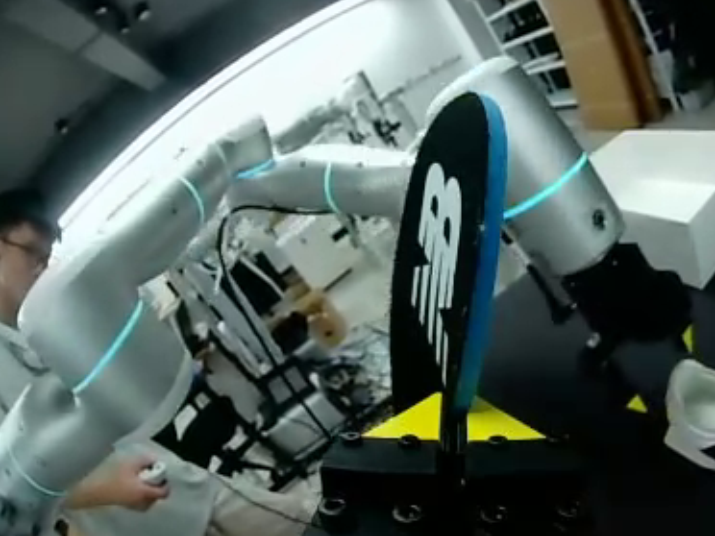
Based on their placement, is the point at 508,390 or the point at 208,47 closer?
the point at 508,390

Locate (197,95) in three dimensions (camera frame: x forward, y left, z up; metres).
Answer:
(4.243, 1.990, 1.946)

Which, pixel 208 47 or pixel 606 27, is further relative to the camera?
pixel 208 47

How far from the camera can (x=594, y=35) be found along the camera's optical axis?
2594 millimetres

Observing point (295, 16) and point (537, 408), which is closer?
point (537, 408)

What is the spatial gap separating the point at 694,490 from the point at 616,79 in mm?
3491

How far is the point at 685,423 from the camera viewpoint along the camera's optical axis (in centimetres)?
30.0

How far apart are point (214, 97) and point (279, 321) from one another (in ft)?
10.618

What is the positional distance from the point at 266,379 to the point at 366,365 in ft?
1.997

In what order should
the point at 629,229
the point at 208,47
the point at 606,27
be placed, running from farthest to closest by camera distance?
1. the point at 208,47
2. the point at 606,27
3. the point at 629,229

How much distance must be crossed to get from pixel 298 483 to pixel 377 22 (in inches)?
186.96

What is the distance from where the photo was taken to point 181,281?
2.025 meters

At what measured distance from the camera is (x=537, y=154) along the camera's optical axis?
11.06 inches

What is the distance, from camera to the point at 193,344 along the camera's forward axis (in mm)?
2090

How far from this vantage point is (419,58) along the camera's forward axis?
450.8 centimetres

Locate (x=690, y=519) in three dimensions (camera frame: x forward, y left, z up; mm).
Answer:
(264, -332, -287)

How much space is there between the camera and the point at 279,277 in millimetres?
4709

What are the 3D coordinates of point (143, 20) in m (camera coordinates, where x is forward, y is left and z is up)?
(3.103, 2.313, 2.332)

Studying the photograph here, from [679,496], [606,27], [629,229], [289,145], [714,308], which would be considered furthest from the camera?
[606,27]

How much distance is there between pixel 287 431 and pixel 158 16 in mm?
4007

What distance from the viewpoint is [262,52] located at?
13.785ft

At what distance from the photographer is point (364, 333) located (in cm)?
279.2

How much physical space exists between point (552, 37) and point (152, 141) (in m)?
4.972
